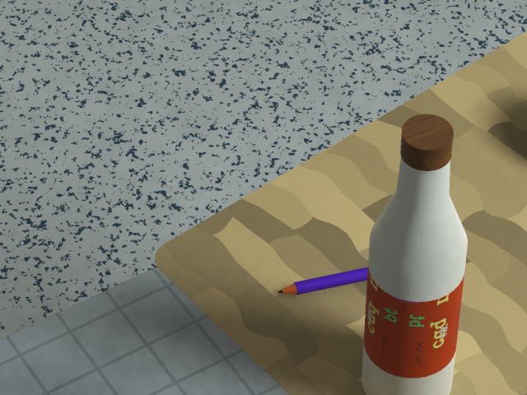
Is the spot at (421, 389) nearer to the point the photo was taken from than the spot at (397, 42)?

Yes

Is the spot at (398, 257) nearer to the point the photo was taken from than the spot at (160, 194)?

Yes

Is the spot at (70, 223) nearer to the point the photo was taken from than the bottle @ (416, 271)?

No

So how far away from us is the pen @ (327, 281) in this picture, in feet? Roughly is fine.

Approx. 4 feet

